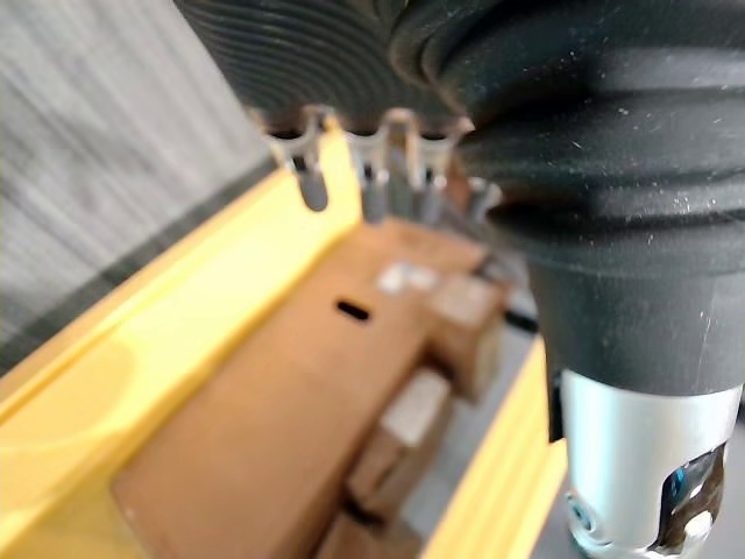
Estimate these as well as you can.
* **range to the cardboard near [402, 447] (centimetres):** 46.2
